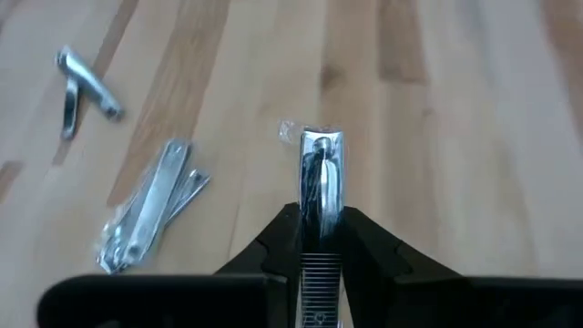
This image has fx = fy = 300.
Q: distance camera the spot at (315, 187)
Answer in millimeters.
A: 95
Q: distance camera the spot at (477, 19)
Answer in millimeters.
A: 252
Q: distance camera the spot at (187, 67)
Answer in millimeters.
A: 249
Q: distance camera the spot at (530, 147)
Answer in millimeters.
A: 198
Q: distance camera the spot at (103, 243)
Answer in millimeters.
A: 188
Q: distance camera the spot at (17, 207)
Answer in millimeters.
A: 203
